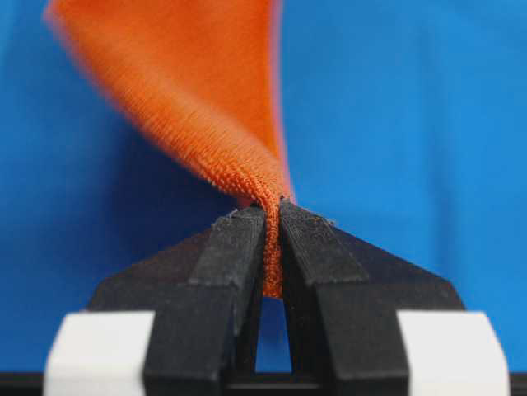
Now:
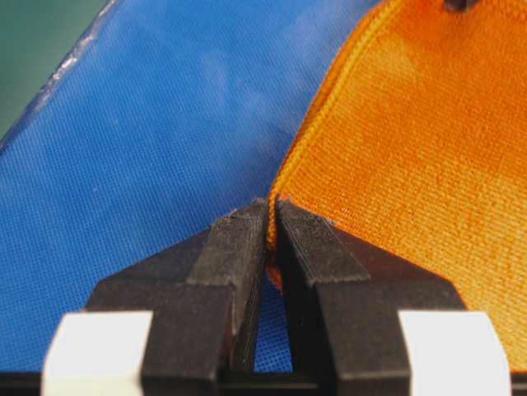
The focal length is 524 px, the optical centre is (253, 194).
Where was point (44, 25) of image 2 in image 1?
out of view
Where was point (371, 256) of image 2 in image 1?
on the gripper
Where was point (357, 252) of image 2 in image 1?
on the gripper
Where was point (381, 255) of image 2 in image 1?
on the gripper
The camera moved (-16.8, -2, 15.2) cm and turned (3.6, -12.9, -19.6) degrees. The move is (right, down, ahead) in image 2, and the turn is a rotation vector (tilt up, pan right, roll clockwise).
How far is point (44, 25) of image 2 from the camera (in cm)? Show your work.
Same point in image 1: out of view, so can't triangulate
Depth ≈ 21.7 cm
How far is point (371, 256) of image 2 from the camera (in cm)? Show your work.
Same point in image 1: it moves with the camera, so can't triangulate
Depth ≈ 9.0 cm
